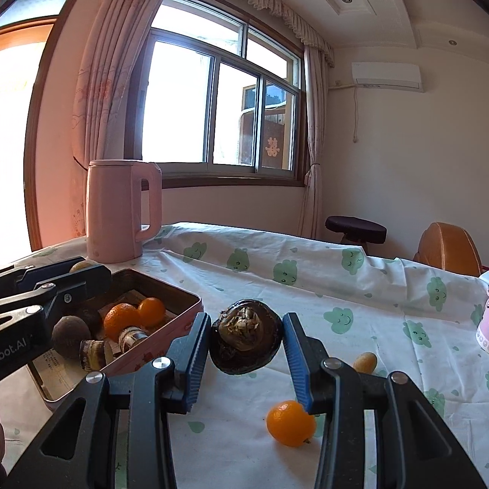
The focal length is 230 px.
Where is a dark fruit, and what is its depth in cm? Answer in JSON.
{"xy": [246, 335], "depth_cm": 10.2}
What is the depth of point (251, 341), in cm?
10.2
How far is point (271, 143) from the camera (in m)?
1.918
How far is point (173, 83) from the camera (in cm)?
109.8
